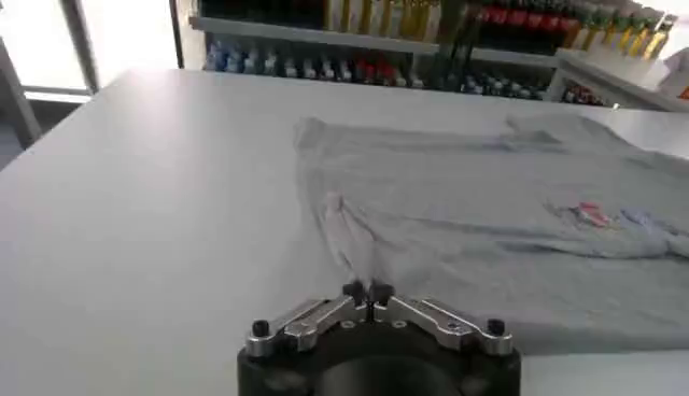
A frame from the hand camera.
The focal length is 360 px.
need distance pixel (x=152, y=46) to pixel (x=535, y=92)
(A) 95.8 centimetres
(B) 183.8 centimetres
(B)
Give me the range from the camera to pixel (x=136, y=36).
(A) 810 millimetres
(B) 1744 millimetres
(B)
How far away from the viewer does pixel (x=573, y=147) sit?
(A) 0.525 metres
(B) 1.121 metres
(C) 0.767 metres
(A)
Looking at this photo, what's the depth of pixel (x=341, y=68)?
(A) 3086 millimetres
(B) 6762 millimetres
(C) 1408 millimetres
(C)
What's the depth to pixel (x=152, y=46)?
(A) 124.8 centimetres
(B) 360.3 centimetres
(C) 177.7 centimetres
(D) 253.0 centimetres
(C)
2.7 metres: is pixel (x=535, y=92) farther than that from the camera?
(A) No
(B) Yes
(A)
